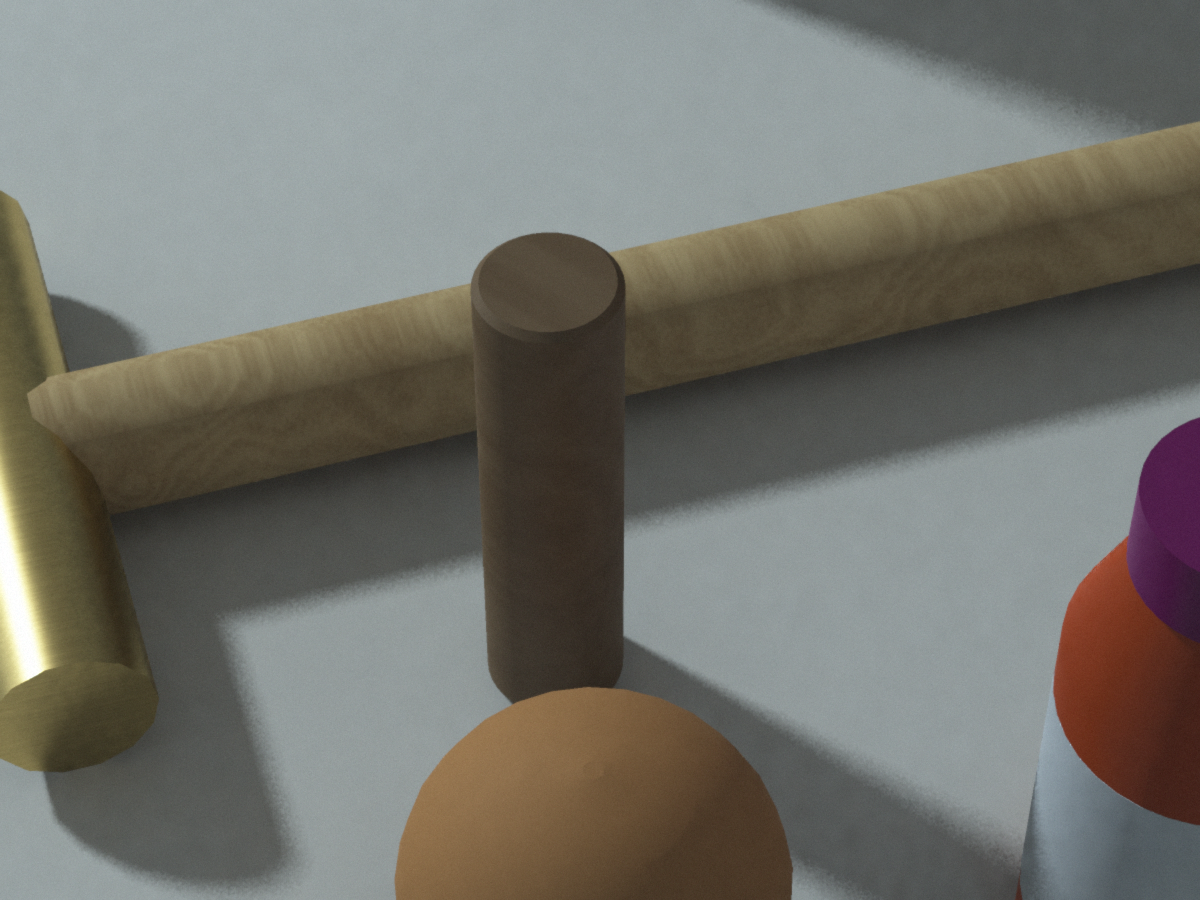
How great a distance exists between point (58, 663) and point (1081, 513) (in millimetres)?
173

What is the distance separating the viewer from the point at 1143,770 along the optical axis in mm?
420

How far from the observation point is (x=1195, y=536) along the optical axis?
0.40m

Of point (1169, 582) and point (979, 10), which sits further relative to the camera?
point (979, 10)

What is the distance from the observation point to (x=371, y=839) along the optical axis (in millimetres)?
497

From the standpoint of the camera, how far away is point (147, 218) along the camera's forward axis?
587mm

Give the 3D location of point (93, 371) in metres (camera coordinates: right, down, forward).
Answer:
(-0.084, -0.013, 0.530)

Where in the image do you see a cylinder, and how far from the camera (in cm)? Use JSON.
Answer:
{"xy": [551, 461], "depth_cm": 46.5}

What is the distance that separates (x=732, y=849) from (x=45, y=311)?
17.4cm

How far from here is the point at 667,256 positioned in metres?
0.55

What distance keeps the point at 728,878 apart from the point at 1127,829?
0.178ft

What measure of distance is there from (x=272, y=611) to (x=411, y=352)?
0.05m

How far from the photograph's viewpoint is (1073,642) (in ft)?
1.40

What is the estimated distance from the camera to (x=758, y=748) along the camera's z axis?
0.51 m

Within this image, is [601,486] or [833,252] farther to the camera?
[833,252]

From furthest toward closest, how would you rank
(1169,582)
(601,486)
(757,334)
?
(757,334)
(601,486)
(1169,582)

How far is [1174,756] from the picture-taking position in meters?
0.42

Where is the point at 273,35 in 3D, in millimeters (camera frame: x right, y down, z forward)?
(-63, -80, 621)
